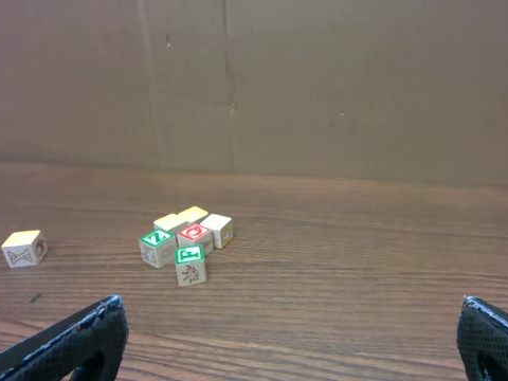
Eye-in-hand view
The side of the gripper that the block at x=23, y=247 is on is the left.
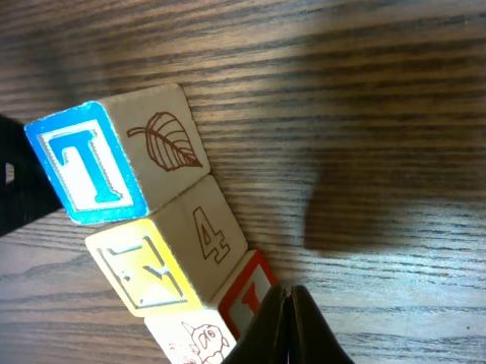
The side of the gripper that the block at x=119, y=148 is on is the left.
